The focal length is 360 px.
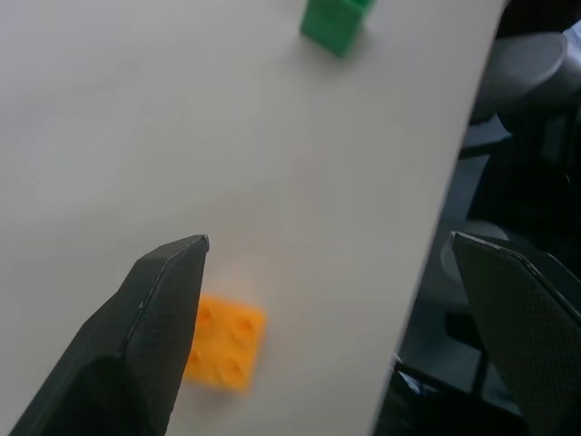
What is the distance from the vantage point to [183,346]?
81 millimetres

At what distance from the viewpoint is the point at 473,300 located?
3.59 inches

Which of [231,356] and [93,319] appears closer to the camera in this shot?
[93,319]

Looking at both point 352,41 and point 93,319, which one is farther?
point 352,41

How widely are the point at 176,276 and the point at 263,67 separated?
0.149 m

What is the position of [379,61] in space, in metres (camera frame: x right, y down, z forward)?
(0.050, -0.088, 0.198)

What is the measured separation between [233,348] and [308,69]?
0.482 feet

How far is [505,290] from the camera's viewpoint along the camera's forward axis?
0.077 metres

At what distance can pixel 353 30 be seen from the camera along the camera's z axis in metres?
0.193

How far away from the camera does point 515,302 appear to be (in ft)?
0.241

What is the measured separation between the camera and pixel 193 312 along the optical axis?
89 mm

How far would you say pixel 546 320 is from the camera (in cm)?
6.5

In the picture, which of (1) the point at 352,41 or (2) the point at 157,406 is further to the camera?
(1) the point at 352,41

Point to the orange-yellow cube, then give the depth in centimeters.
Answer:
(226,343), 12.8 centimeters

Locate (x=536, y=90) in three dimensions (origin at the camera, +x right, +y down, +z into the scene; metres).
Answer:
(0.292, -0.153, 0.418)

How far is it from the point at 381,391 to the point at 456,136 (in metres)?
0.137

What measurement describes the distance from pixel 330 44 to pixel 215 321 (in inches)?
6.25

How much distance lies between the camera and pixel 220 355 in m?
0.127
